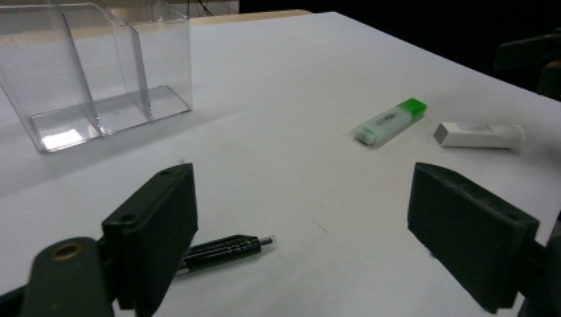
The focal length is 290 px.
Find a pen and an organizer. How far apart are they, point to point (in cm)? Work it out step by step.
Pen: at (236, 247), depth ≈ 16.9 cm
Organizer: at (95, 56), depth ≈ 19.8 cm
Gap across the image ≈ 16.1 cm
Depth gap = 19.8 − 16.9 = 2.9 cm
Distance = √(gap across the image² + depth gap²) = √(16.1² + 2.9²) = 16.4 cm
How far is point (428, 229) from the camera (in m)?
0.085
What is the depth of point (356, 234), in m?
0.199
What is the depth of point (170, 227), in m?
0.074
